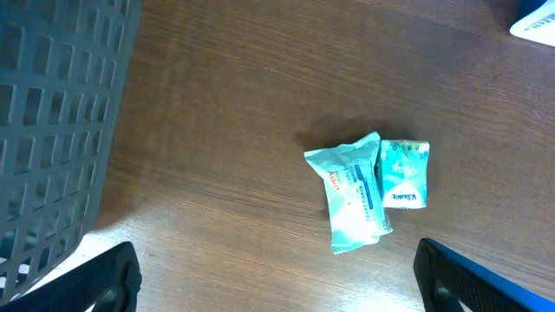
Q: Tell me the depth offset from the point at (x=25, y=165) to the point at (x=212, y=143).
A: 13.7 cm
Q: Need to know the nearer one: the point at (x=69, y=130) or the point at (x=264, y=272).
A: The point at (x=69, y=130)
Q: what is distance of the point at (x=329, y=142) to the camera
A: 34.0 cm
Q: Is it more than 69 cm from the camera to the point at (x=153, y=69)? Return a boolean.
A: False
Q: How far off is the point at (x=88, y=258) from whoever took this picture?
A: 36.9 cm
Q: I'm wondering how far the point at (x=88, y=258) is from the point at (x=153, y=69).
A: 26.2 cm
